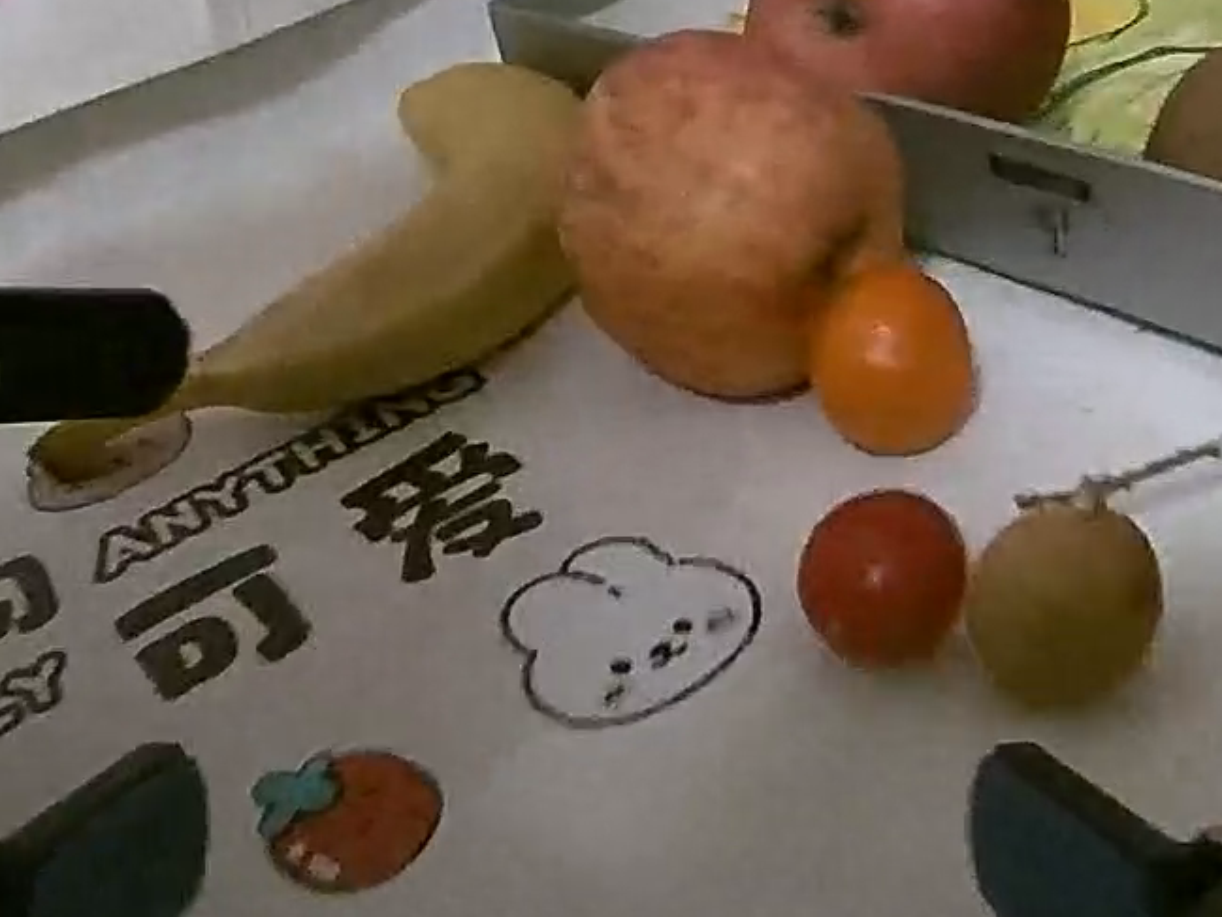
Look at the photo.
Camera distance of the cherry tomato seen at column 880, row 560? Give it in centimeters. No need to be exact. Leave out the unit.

20

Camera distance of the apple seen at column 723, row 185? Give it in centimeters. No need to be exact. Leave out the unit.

23

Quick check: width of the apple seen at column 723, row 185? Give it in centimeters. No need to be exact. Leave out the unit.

5

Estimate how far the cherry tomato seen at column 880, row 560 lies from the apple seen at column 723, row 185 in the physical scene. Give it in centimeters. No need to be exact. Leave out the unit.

7

